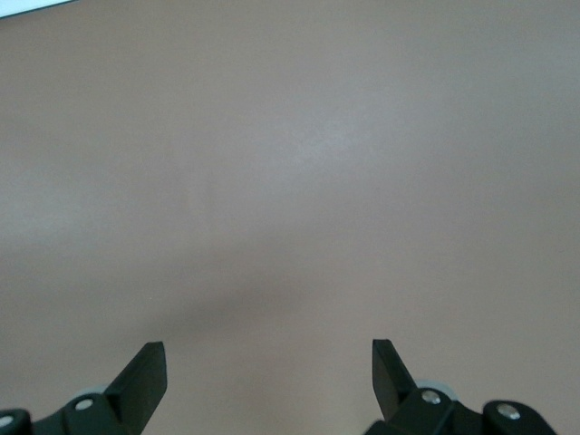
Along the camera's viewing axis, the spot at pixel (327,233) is 24 in out.
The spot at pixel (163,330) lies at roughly 25 in from the camera.
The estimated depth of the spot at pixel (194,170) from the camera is 23 in.
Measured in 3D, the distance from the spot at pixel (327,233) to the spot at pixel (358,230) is 2 in.
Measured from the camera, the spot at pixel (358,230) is 24 in away.
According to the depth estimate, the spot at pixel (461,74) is 23 in from the camera.
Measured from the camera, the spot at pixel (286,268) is 24 in away.
